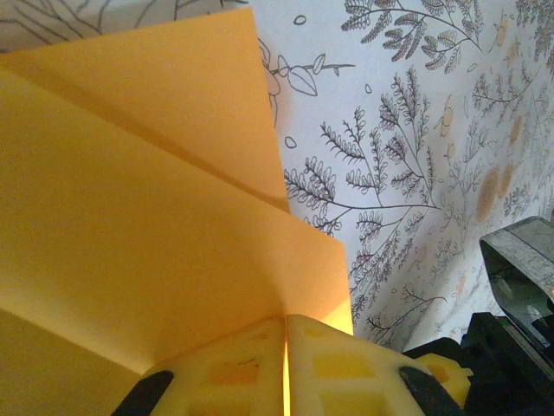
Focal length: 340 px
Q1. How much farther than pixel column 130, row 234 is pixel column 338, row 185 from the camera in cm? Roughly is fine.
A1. ~5 centimetres.

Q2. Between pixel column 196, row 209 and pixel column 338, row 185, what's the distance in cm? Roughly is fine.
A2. ~5 centimetres.

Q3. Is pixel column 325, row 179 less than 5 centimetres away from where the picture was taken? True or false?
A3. False.

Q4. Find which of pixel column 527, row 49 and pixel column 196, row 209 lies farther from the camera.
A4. Pixel column 527, row 49.

